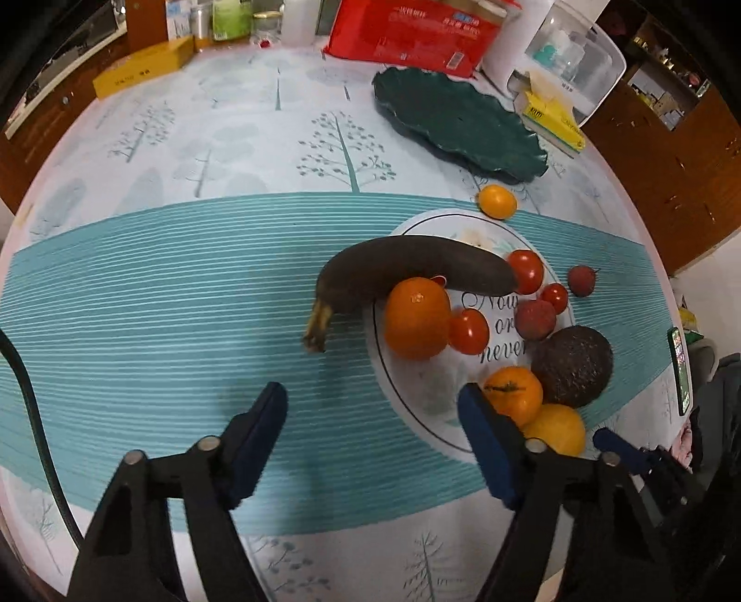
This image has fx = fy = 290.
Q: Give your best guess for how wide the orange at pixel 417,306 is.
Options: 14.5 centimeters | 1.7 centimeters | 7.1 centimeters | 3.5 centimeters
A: 3.5 centimeters
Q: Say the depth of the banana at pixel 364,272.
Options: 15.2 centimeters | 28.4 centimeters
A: 15.2 centimeters
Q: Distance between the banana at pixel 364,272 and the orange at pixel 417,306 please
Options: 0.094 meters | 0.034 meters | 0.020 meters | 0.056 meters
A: 0.034 meters
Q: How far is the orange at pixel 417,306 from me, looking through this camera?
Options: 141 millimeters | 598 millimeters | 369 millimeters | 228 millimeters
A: 141 millimeters
